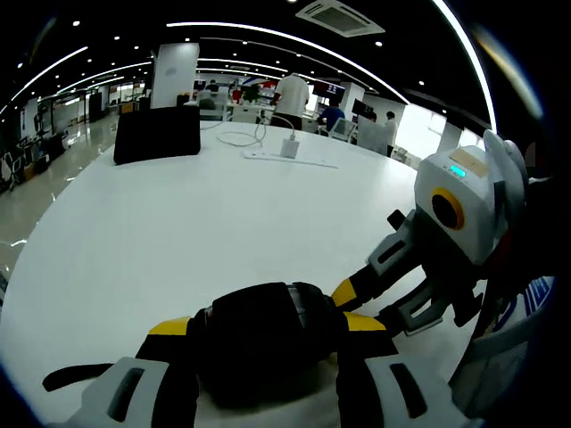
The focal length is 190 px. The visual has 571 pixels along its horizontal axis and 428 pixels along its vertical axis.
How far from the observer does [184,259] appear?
0.184 meters

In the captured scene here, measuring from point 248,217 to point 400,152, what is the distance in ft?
19.993

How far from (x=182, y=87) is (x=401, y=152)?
666.3cm

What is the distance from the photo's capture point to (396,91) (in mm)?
3708

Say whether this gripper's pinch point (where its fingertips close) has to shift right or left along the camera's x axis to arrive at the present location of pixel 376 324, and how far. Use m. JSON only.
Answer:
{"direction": "right", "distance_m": 0.052}

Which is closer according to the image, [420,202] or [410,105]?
[420,202]

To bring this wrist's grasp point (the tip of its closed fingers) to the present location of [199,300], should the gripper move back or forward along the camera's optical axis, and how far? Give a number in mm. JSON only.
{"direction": "forward", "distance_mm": 37}

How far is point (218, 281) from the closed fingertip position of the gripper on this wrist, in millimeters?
82

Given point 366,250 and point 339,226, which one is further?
point 339,226

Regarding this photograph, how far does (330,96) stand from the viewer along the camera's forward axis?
3.060 meters

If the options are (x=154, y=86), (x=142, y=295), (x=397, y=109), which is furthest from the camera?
(x=397, y=109)

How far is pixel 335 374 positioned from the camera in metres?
0.118

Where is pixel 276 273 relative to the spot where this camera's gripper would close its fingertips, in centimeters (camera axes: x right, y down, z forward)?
(-0.2, -0.9, 8.1)

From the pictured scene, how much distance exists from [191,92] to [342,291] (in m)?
5.902

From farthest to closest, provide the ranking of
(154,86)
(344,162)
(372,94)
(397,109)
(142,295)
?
(372,94) > (397,109) > (154,86) > (344,162) > (142,295)

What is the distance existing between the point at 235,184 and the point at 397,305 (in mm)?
304

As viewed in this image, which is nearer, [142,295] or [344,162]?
[142,295]

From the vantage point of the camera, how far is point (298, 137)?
83.0 cm

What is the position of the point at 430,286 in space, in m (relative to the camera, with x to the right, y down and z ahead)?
(0.112, 0.043, 0.096)

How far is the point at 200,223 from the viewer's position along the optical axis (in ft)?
0.760

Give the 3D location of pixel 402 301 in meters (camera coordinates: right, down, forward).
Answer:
(0.093, 0.055, 0.107)

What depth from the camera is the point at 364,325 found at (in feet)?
0.272

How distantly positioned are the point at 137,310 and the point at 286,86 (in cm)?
318.4

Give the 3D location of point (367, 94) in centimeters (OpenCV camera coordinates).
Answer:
(352.2, -501.9, 526.0)

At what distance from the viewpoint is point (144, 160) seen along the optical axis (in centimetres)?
35.4

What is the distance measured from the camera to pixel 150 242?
0.615 feet

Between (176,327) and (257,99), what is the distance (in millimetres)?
3846
